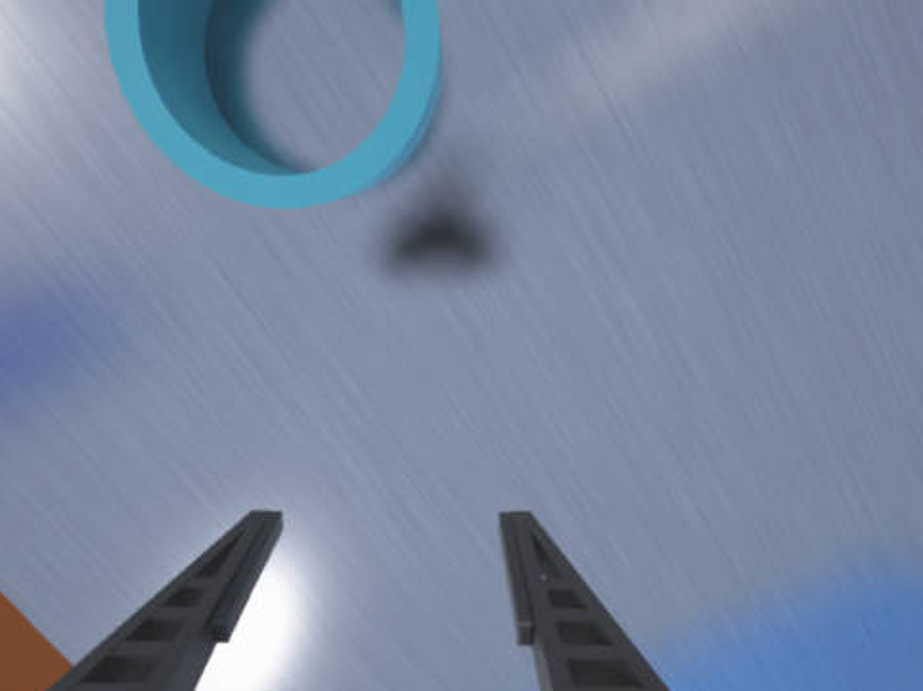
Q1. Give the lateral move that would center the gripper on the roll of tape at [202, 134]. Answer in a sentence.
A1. I need to move sideways to line up with the roll of tape, and the move is 6.7 cm to the left.

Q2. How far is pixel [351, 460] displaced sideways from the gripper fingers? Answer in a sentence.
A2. The sideways correction needed to align the end effector with pixel [351, 460] is 3.0 cm to the left.

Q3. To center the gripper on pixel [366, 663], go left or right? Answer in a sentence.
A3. Aligning the TCP with pixel [366, 663] requires a shift to the left.

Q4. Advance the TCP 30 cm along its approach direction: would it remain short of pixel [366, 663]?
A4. No

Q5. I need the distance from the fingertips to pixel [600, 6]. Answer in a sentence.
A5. The Euclidean distance from the gripper fingertips to pixel [600, 6] is 19.1 cm.

